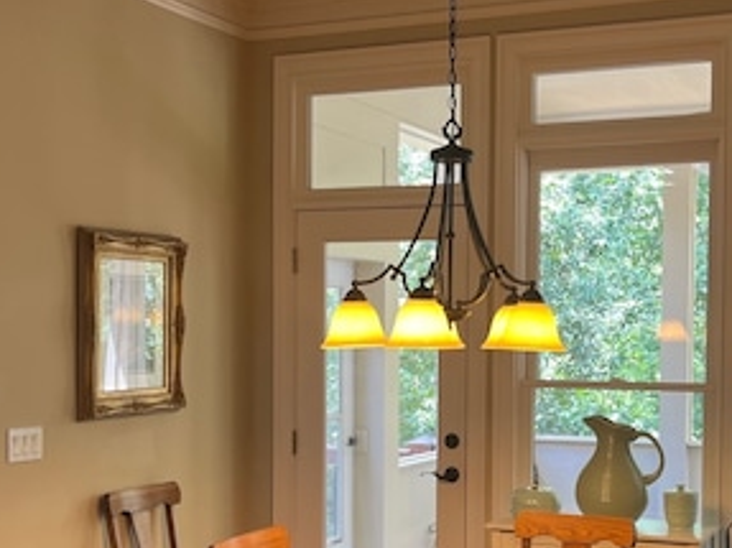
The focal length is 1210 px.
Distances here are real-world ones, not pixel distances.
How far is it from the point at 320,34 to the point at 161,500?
1993mm

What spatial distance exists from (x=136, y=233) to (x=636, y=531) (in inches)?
82.5

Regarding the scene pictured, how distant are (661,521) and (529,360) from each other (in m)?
0.81

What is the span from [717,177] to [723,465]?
1048 millimetres

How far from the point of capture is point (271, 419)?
203 inches

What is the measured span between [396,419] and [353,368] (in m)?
0.29

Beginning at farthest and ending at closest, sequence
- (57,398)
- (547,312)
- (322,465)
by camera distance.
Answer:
(322,465) > (57,398) > (547,312)

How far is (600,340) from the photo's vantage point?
4.57m

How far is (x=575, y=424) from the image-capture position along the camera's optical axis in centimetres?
460

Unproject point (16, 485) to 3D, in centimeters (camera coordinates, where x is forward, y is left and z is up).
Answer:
(400, 114, -69)

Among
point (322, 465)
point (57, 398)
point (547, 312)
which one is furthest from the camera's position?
point (322, 465)

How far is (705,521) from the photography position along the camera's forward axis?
4248mm

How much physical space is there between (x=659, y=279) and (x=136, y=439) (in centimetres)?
204

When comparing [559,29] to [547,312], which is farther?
[559,29]

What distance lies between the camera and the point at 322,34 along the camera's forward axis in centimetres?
510

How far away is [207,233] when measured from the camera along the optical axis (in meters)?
4.98

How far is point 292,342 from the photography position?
201 inches

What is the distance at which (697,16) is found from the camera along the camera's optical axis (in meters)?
4.42

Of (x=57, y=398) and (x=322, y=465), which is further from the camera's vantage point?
(x=322, y=465)

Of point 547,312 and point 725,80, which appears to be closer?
point 547,312

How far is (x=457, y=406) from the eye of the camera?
4763mm

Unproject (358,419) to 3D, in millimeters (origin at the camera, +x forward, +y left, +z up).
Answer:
(4964, 30, -599)

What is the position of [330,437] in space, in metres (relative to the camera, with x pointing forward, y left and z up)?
(4.99, 0.15, -0.68)
